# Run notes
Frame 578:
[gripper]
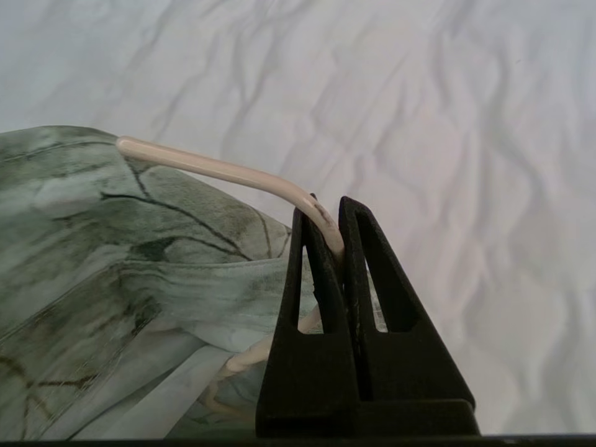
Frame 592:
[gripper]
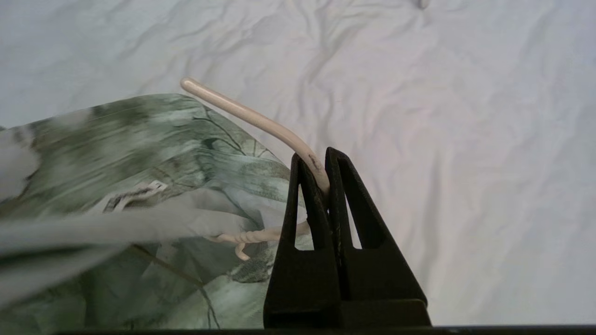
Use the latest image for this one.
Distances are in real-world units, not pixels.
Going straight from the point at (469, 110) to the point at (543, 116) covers 11.5 centimetres.
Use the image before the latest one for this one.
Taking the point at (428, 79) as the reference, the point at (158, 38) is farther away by 6.3 centimetres.
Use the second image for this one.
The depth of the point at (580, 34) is 49.5 centimetres.
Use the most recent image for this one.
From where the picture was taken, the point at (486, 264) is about 39.7 centimetres away.
